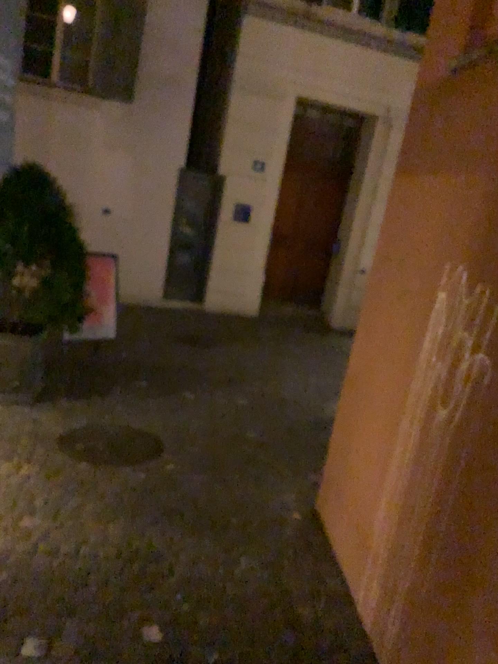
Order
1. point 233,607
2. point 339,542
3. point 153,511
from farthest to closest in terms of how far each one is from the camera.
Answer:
point 153,511, point 339,542, point 233,607

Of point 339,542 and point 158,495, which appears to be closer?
point 339,542

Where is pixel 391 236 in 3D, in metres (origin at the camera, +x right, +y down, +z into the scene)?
(0.76, -0.47, 2.95)

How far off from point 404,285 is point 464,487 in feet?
3.60

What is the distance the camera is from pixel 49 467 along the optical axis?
3484 mm

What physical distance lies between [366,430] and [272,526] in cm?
87

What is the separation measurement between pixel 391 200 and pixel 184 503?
211cm

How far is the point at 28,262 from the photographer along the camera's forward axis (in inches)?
166

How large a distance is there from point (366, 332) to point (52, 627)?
79.6 inches

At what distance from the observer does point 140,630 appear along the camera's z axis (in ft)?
7.65

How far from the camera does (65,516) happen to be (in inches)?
118

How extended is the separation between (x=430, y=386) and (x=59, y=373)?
11.4ft

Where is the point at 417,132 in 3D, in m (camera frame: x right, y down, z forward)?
(0.84, -0.96, 2.78)

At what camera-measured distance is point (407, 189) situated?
9.19ft

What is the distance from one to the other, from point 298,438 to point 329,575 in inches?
72.9

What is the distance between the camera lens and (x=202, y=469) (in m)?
3.83

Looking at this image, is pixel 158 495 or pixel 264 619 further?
pixel 158 495

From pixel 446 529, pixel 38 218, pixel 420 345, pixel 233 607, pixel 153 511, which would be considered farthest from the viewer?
pixel 38 218

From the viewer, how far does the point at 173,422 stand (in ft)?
15.0

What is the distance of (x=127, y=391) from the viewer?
4988mm

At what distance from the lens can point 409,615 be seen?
84.2 inches

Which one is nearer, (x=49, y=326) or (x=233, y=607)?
(x=233, y=607)

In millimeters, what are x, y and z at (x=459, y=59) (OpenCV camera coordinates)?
(937, -1177, 2488)
